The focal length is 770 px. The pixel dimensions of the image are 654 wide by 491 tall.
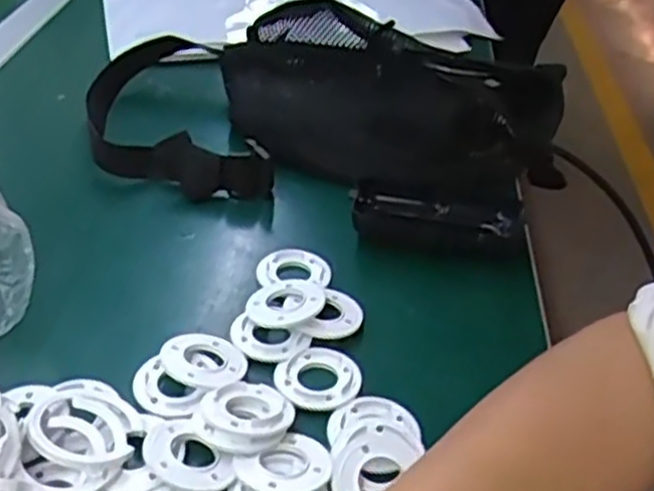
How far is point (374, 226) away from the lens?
510 mm

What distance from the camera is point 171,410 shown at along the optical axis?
1.254 ft

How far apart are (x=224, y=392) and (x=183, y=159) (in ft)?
0.72

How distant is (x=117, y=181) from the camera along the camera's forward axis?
552mm

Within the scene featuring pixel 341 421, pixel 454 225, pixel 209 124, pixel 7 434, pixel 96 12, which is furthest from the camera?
pixel 96 12

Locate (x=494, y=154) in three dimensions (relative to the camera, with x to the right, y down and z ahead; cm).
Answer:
(13.1, -7.1, 60.6)

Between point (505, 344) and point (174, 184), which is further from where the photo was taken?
point (174, 184)

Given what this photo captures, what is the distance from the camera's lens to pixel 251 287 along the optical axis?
1.548 feet

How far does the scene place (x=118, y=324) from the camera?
46.9cm

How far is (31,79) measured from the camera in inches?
26.10

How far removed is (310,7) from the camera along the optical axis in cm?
62.3

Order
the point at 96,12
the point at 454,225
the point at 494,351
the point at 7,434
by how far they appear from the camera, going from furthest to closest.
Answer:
the point at 96,12 > the point at 454,225 > the point at 494,351 > the point at 7,434

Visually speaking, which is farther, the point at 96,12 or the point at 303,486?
the point at 96,12

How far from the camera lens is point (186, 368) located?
1.283 feet

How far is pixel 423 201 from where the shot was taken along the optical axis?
541 millimetres

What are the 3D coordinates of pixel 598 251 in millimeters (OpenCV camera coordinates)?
(235, 5, 674)

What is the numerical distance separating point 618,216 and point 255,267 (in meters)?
0.34

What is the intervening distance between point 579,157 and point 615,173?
4.5cm

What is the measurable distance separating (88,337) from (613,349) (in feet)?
0.98

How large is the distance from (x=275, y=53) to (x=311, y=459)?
39.0cm

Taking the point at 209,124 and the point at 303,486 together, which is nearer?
the point at 303,486

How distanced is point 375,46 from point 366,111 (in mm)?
48

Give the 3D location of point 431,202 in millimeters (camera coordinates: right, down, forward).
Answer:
(73, -30, 543)
